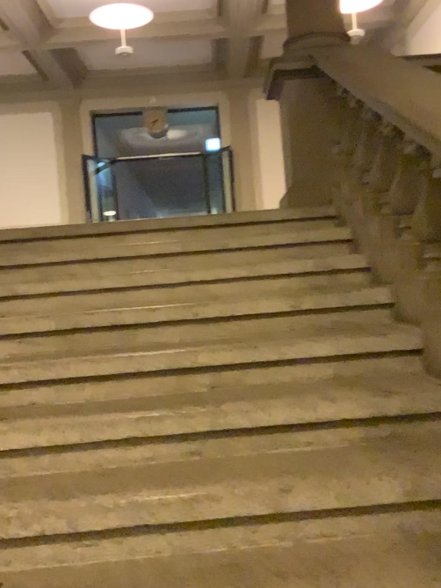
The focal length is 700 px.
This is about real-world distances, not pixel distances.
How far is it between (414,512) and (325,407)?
0.47 m

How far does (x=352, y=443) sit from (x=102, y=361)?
37.2 inches

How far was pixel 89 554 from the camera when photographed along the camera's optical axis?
1.75m

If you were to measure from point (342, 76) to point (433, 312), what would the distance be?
150cm

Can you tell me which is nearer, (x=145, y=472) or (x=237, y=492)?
(x=237, y=492)

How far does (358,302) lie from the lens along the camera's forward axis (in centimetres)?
281

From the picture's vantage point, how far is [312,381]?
232 centimetres

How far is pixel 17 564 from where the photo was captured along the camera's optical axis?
5.66ft

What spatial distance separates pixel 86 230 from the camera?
3.80 m

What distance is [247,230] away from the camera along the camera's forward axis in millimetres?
3585

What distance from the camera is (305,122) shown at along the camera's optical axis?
4.06 metres

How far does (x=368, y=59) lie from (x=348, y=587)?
8.41 feet

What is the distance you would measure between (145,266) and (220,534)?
1.67 meters

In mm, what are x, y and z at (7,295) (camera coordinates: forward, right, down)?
(3089, -941, 7)

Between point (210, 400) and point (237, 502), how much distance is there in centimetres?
53

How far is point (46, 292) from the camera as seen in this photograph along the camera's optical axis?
3.08m

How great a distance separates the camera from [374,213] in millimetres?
3198

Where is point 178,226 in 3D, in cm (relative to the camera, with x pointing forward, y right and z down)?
(363, -22, -35)

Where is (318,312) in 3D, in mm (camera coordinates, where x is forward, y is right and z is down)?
(2771, 393, 72)
